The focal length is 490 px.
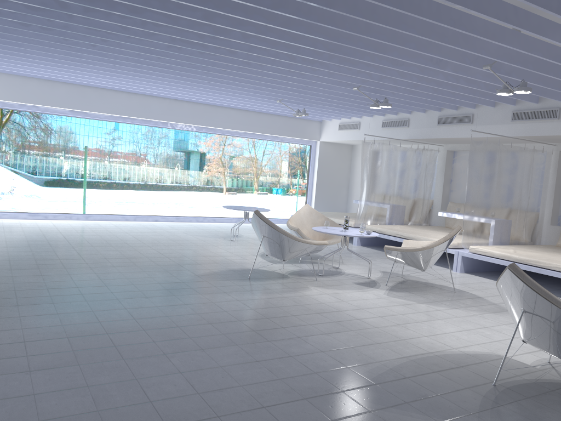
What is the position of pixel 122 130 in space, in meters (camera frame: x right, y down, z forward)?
(-3.53, -1.79, 10.84)

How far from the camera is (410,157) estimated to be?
9.15 metres

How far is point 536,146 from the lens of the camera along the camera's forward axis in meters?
7.95

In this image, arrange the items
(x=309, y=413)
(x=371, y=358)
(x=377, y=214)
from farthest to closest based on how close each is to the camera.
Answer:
(x=377, y=214)
(x=371, y=358)
(x=309, y=413)

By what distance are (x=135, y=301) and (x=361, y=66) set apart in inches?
143

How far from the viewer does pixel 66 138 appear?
1027cm

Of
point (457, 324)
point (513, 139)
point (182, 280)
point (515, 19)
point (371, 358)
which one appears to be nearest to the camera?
point (371, 358)

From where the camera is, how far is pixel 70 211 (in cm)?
1047

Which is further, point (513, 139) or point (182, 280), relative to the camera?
point (513, 139)

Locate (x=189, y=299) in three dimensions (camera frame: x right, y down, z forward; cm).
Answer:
(-81, 79, 433)

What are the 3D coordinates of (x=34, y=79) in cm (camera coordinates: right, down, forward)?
(-420, -224, 829)

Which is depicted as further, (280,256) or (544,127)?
(544,127)

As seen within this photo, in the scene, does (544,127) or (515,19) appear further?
(544,127)

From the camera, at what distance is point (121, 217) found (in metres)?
9.42

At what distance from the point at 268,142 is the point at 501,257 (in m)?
7.63

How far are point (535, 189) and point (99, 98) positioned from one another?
7.57 metres

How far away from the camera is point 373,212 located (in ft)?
28.9

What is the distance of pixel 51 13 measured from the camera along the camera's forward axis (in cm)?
459

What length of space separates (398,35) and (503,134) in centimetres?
366

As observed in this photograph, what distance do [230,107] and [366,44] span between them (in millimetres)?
5714

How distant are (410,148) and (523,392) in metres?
6.70

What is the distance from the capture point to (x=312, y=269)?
6.12 metres

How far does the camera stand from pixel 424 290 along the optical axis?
547cm
